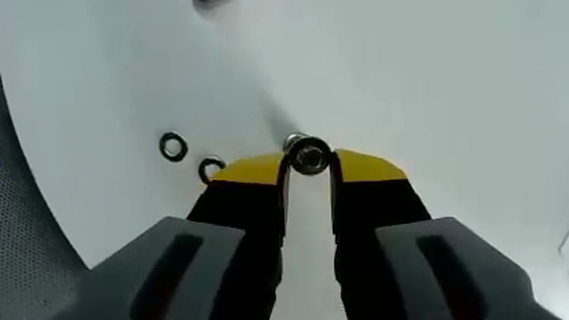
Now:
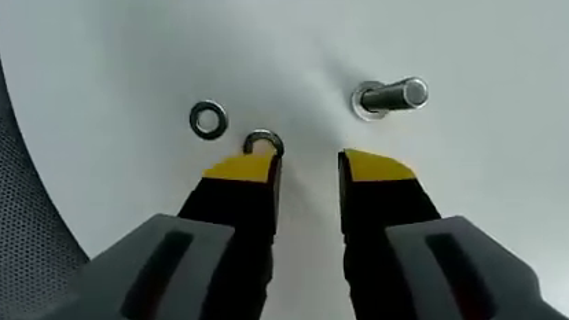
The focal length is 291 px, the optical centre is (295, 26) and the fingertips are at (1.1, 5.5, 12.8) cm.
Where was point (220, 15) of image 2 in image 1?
[186, 67]
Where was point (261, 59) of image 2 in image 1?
[216, 104]
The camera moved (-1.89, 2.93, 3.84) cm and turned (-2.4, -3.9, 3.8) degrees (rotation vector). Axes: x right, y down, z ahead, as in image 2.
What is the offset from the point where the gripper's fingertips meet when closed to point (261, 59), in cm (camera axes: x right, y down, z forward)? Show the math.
Match in image 1: (216, 104)
Lens distortion: too large to triangulate
Depth ≈ 14.2 cm
Right of the camera = (x - centre x) · depth / focal length = (261 - 295) · 14.2 / 291 = -1.7 cm
Down from the camera = (y - centre y) · depth / focal length = (59 - 26) · 14.2 / 291 = 1.6 cm
Offset = (right, down, depth) - fingertips = (-1.7, 1.6, 14.2) - (1.1, 5.5, 12.8) = (-2.8, -3.9, 1.4) cm
Would closing now pinch that exact spot? no
